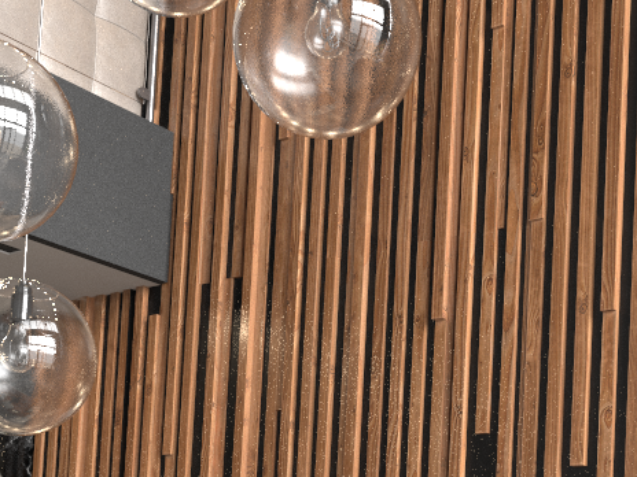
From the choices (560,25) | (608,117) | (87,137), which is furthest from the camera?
(87,137)

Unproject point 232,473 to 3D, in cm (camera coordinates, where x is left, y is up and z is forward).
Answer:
(31, -84, 432)

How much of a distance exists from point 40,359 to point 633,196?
2.35 m

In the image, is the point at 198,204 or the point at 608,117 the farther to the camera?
the point at 198,204

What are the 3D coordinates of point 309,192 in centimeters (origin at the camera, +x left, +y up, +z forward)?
(3, 16, 451)

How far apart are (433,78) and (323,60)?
278 centimetres

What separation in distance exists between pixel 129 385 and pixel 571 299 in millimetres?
1956

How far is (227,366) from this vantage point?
4.52m

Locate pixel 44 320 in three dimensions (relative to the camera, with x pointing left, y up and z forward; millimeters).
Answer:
(399, -117, 1781)

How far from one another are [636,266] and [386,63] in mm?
2219

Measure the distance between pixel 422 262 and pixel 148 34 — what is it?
1834mm

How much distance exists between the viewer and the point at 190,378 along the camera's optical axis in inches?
181

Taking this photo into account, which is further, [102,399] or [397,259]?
[102,399]

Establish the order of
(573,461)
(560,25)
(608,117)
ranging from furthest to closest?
(560,25) > (608,117) > (573,461)

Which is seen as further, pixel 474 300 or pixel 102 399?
pixel 102 399

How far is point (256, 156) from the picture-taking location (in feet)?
15.3

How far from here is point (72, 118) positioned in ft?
4.99

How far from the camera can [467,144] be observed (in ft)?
13.4

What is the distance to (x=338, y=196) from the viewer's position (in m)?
4.38

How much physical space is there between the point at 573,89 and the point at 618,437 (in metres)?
1.10

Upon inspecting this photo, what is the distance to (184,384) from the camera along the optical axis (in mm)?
4616

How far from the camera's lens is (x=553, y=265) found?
12.3 feet

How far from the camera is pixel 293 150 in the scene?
4594 millimetres
